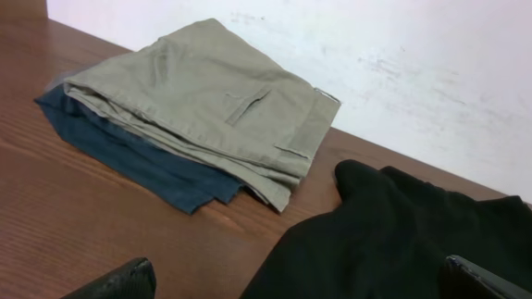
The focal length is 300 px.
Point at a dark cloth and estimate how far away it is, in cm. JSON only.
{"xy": [186, 181], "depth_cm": 31.8}
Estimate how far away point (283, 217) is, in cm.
34.6
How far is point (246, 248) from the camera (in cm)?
29.3
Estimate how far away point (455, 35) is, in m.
0.488
